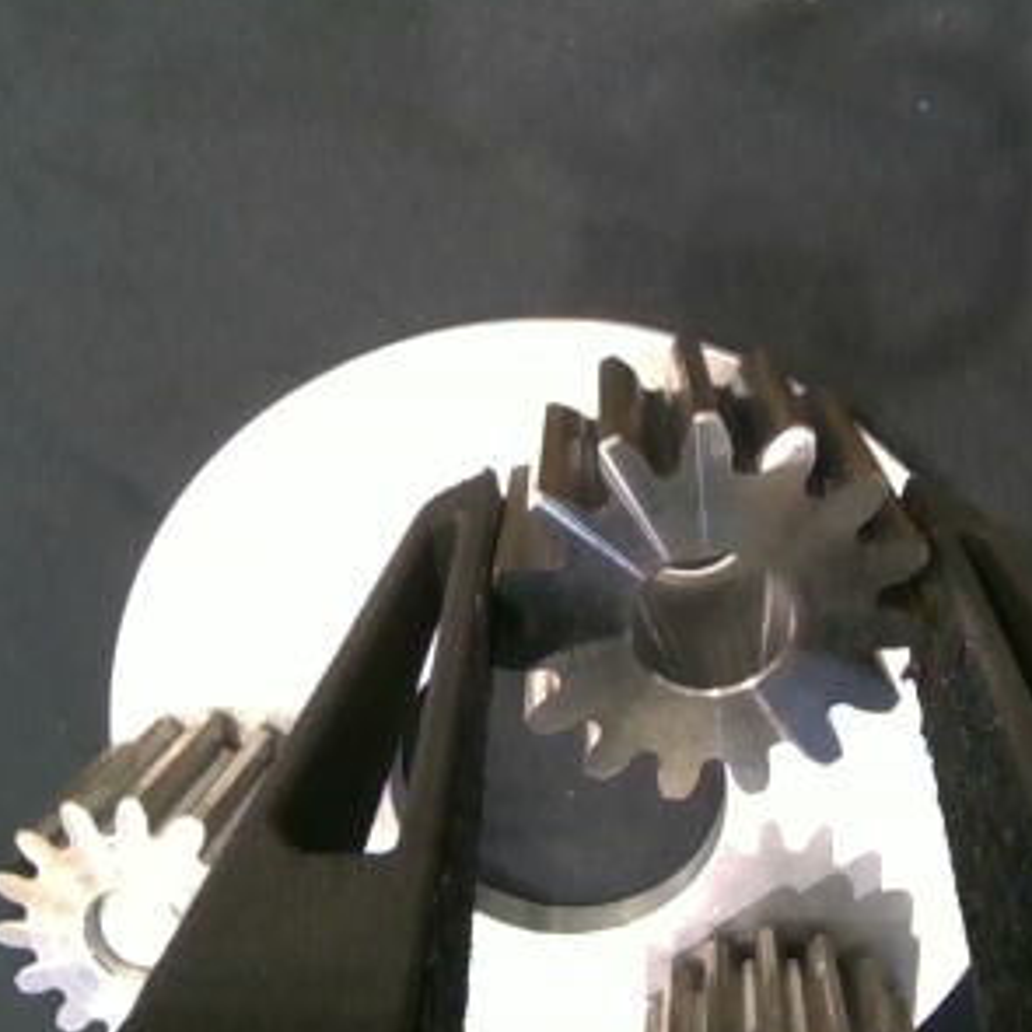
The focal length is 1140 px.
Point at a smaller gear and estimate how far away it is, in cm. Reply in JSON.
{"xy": [99, 886], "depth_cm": 15.9}
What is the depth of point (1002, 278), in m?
0.155
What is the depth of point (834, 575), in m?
0.108
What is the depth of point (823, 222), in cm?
15.4
